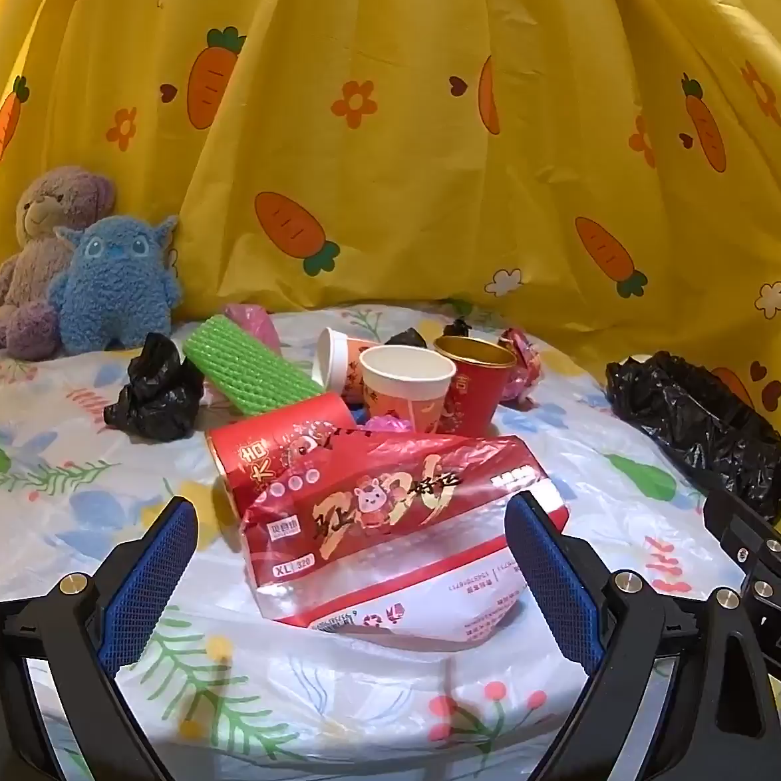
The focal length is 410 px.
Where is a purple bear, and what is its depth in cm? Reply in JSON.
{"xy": [14, 320], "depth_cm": 38.7}
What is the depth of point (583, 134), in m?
0.481
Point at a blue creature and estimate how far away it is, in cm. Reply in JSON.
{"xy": [118, 290], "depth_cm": 46.1}
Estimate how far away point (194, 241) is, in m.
0.515
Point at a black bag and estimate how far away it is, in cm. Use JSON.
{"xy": [680, 404], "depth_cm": 34.1}
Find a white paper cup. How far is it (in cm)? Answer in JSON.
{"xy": [406, 380], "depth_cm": 27.4}
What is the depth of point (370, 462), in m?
0.198
